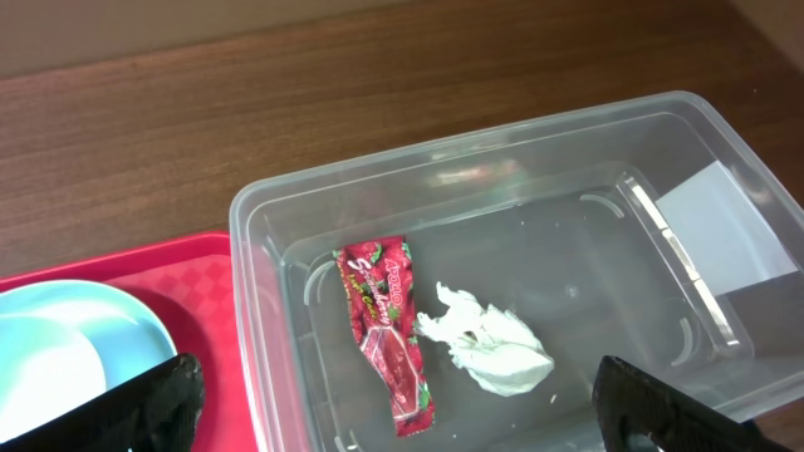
<question>Ignoring left-right and up-down, how far ahead of the fingers along the gripper's axis is the red wrapper near (391, 332)? A rough figure will do.</question>
<answer>15 cm</answer>
<question>Follow the gripper's pointing line: does it get within 5 cm of the red wrapper near (391, 332)?</question>
<answer>no</answer>
